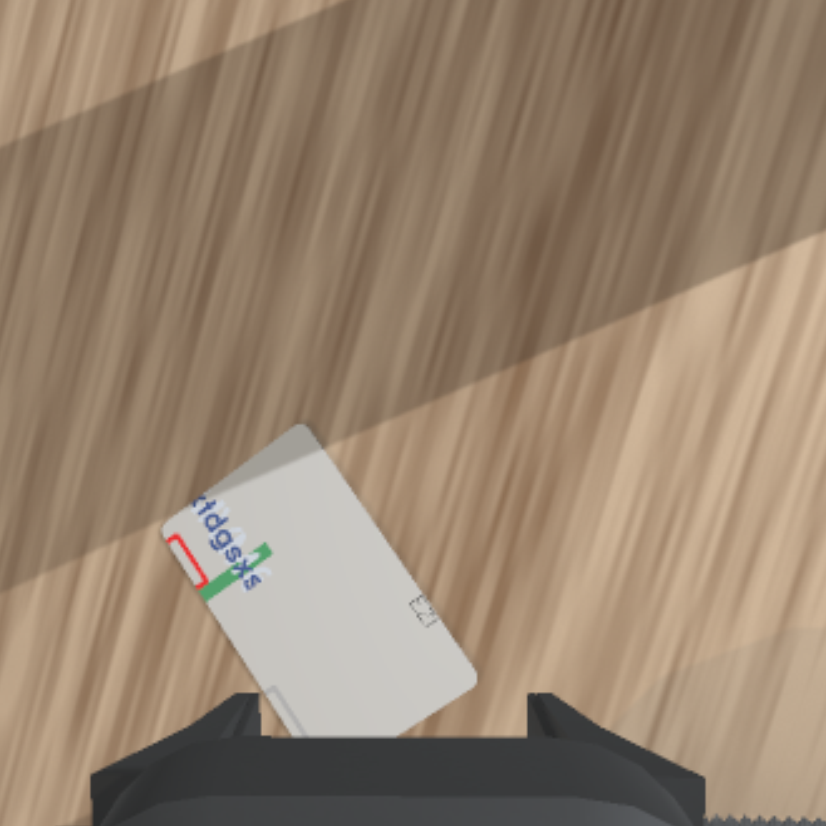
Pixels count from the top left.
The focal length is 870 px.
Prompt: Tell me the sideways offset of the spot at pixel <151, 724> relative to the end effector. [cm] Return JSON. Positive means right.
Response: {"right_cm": -7.0}

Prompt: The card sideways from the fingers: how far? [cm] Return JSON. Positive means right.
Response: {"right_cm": -2.1}

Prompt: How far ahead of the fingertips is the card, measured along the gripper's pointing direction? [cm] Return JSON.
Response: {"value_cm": 7.1}

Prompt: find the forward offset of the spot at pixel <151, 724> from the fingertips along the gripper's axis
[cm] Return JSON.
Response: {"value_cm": 7.9}

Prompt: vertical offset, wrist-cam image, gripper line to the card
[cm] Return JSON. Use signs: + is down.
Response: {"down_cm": -0.8}

